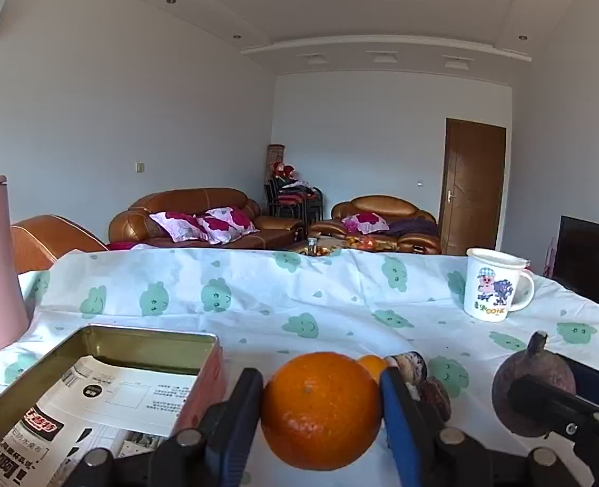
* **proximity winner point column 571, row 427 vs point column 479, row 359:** point column 571, row 427
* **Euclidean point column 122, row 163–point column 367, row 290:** 279.6 cm
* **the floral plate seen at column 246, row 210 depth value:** not found
